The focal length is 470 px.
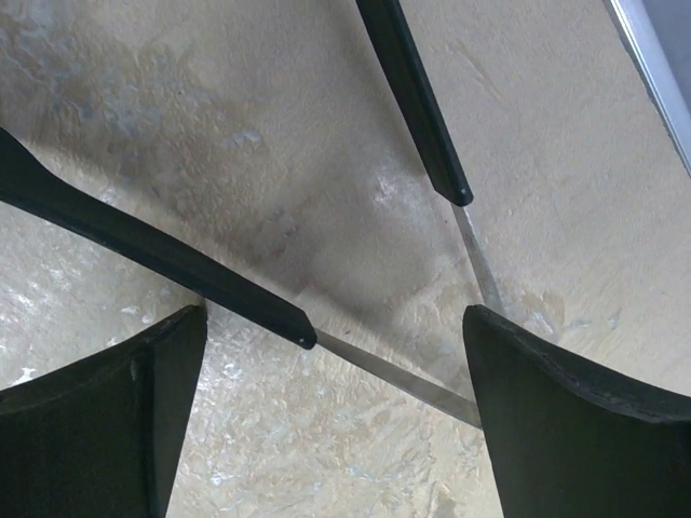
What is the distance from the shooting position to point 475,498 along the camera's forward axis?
8.68 inches

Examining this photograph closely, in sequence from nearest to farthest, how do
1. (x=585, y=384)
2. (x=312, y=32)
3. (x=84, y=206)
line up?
(x=585, y=384)
(x=84, y=206)
(x=312, y=32)

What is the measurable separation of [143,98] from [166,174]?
0.83 inches

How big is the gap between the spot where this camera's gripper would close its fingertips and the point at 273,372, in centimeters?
3.7

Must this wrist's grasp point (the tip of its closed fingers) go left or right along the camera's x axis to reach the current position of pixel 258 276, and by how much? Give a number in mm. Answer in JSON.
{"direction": "left", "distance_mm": 25}

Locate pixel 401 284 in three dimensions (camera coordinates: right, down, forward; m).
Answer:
(0.020, 0.009, 0.167)

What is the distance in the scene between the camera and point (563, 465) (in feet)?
0.28

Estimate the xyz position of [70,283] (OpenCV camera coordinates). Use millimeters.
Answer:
(-82, 7, 138)

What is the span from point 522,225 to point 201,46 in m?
0.12

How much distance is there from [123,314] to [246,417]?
0.192 feet

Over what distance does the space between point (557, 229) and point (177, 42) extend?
0.467ft

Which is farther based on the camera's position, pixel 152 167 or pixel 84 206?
pixel 152 167

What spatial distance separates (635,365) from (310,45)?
198mm

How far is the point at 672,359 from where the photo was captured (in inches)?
8.65

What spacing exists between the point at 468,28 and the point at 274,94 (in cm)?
6.2

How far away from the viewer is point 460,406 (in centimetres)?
19.6

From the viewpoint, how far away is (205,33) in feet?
0.41

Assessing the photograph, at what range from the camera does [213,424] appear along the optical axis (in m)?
0.17

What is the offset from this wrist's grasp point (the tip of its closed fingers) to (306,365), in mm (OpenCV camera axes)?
(-11, 21, 20)

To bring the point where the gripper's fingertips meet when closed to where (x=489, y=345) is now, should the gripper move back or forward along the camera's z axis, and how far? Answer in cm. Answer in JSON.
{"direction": "back", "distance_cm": 2.5}

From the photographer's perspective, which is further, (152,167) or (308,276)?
(308,276)

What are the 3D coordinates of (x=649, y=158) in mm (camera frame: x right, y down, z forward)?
(113, -38, 176)

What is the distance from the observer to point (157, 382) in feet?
0.35

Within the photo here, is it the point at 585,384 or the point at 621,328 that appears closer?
the point at 585,384

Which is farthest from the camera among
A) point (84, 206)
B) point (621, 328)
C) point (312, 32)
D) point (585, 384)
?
point (621, 328)

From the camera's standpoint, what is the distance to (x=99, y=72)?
122 millimetres

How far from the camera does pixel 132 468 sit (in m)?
0.10
